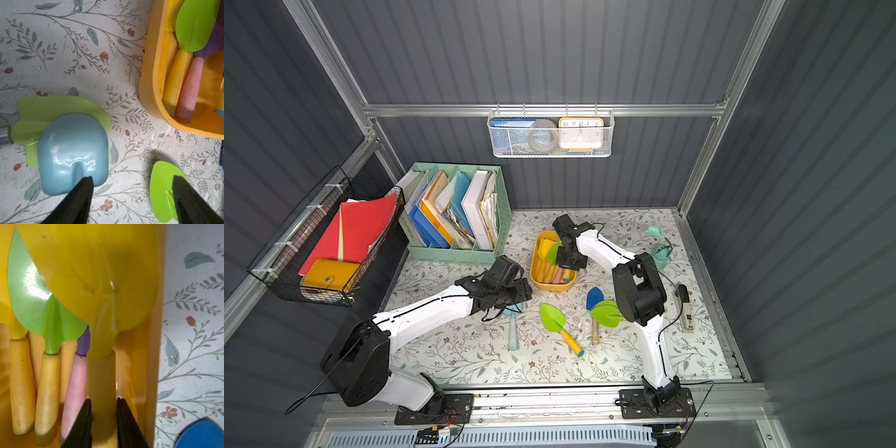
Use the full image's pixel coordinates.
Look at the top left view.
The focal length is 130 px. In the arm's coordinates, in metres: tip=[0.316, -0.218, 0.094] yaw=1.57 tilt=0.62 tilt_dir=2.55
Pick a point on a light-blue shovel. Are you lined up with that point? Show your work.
Light-blue shovel: pixel (72, 151)
Going straight down, the gripper lands at: (109, 154)
Error right in the picture ≈ -0.044 m
Error up in the picture ≈ 0.010 m
Picture right, in the arm's axes = (cos(yaw), sin(yaw)) = (cos(1.57), sin(1.57)) = (0.001, 1.000)
Picture up, in the arm's axes = (-sin(yaw), cos(yaw)) = (-1.000, 0.001)
Move = error right * picture right + error up * picture up = -0.044 * (0.001, 1.000) + 0.010 * (-1.000, 0.001) = (-0.010, -0.044) m
New position = tip + move = (0.316, -0.218) + (-0.010, -0.044) = (0.306, -0.262) m
Distance to move = sqrt((-0.010)^2 + (-0.044)^2) = 0.045 m
Lined up (within 0.02 m)? 0.045 >= 0.02, so no
